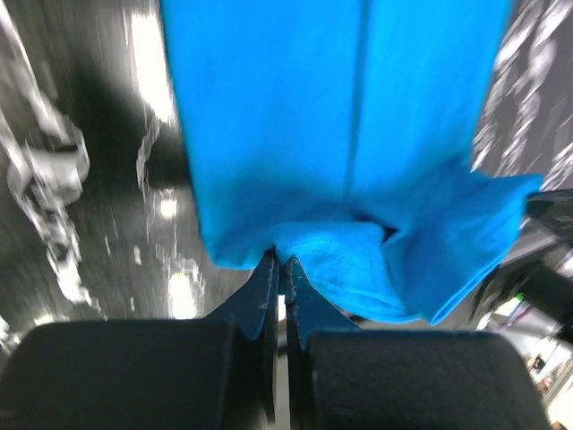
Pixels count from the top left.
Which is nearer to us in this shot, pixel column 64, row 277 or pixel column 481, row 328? pixel column 64, row 277
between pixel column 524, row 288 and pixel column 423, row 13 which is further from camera pixel column 524, row 288
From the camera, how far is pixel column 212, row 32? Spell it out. fourteen centimetres
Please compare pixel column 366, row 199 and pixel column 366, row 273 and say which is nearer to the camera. pixel column 366, row 273
